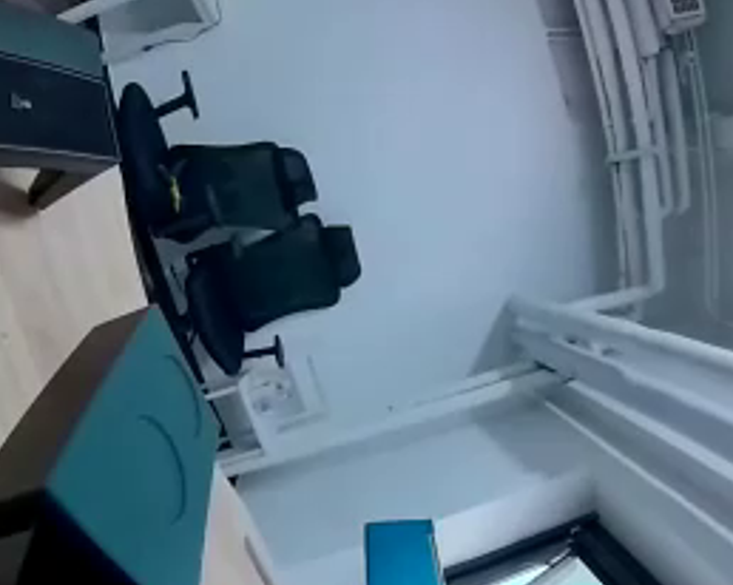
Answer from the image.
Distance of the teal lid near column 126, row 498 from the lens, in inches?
9.1
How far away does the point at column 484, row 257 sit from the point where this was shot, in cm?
257.1
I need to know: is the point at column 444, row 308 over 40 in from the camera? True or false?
True.
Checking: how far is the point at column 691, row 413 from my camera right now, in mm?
1163
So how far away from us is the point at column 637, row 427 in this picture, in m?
1.533
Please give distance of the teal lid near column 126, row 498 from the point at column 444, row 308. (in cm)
241.6
